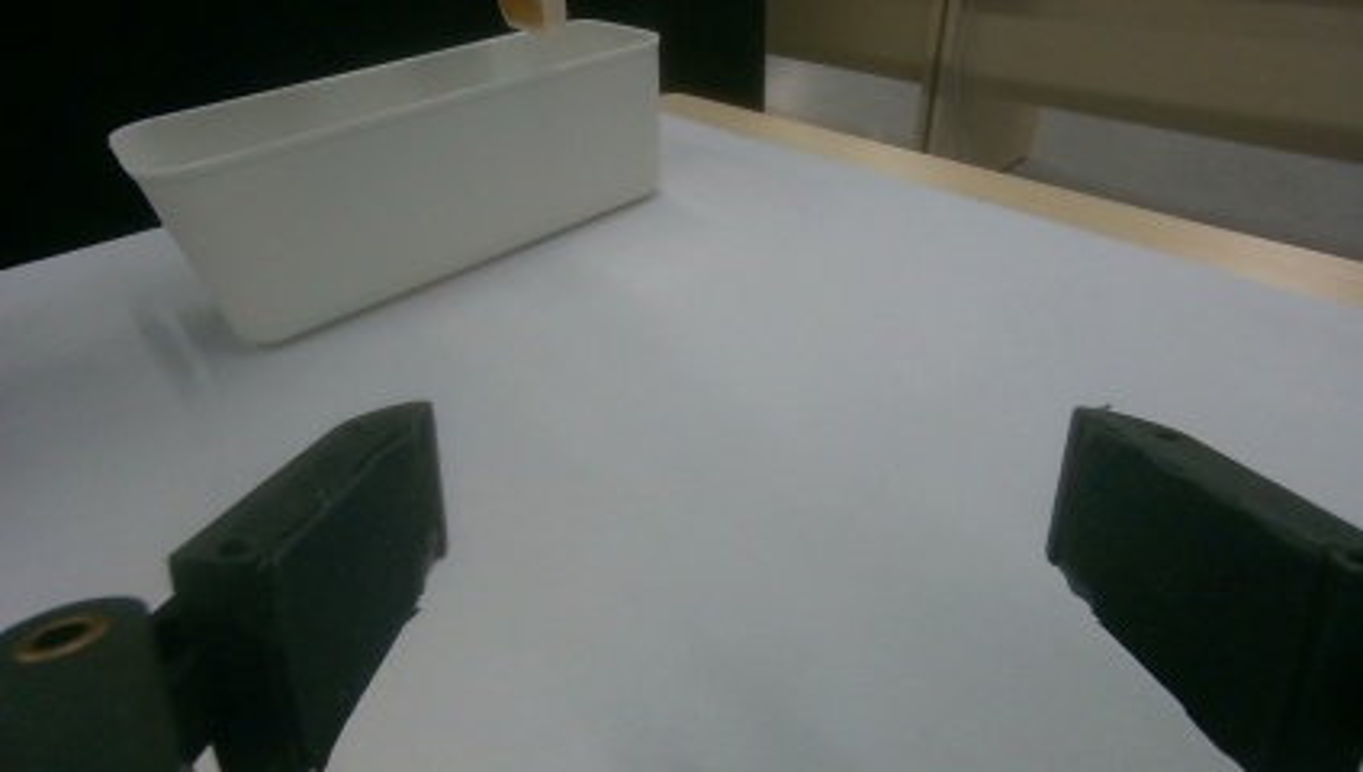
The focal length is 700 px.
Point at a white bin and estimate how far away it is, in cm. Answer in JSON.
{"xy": [400, 159], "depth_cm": 34.0}
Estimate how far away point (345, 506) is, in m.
0.067
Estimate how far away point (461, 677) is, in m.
0.203
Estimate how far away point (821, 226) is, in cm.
40.8
